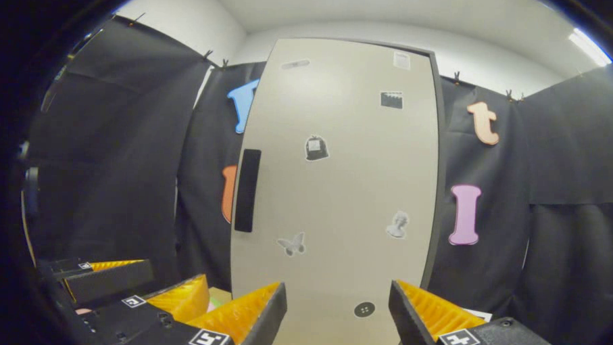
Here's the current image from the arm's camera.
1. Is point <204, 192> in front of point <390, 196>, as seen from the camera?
nope
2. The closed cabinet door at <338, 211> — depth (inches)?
12.0
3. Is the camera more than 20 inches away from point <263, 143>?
nope
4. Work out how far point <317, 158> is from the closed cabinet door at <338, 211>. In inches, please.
3.6
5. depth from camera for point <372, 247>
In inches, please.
11.4
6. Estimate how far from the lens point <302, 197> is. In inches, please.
12.2
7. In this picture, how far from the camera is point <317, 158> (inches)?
12.6
